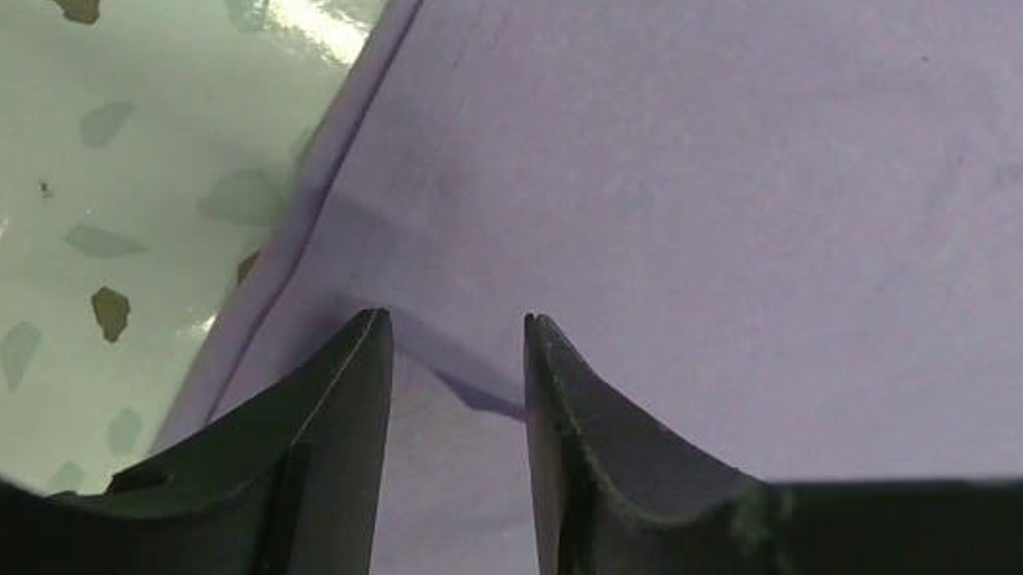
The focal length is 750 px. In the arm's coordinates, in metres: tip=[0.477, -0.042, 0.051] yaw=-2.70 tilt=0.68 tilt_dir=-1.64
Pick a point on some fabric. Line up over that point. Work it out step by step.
Fabric: pixel (735, 100)
Spot straight below the gripper: (403, 265)
Error right in the picture: about 0.096 m
Error up in the picture: about 0.037 m
Picture right, in the arm's axes = (cos(yaw), sin(yaw)) = (cos(-2.70), sin(-2.70)) = (-0.904, -0.427)
Picture up, in the arm's axes = (-sin(yaw), cos(yaw)) = (0.427, -0.904)
Move = error right * picture right + error up * picture up = 0.096 * (-0.904, -0.427) + 0.037 * (0.427, -0.904) = (-0.071, -0.074) m
Goal = tip + move = (0.477, -0.042) + (-0.071, -0.074) = (0.406, -0.116) m
Distance to move = sqrt((-0.071)^2 + (-0.074)^2) = 0.103 m
Lined up before moving (within 0.02 m)? 0.103 >= 0.02, so no
